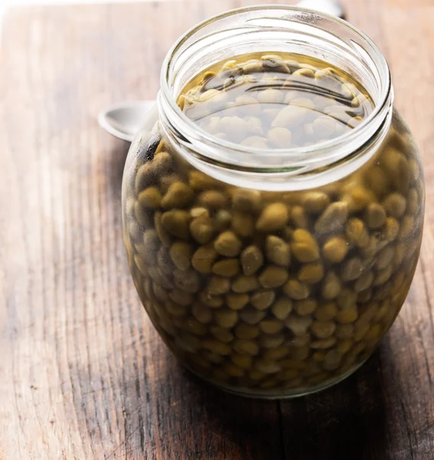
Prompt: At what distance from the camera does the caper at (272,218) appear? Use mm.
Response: That's 294 mm.

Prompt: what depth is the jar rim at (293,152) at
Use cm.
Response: Estimated at 28.2 cm.

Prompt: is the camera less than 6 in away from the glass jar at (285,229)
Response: no

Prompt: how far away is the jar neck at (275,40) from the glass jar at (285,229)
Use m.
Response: Around 0.068 m.

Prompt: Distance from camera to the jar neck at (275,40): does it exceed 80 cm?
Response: no

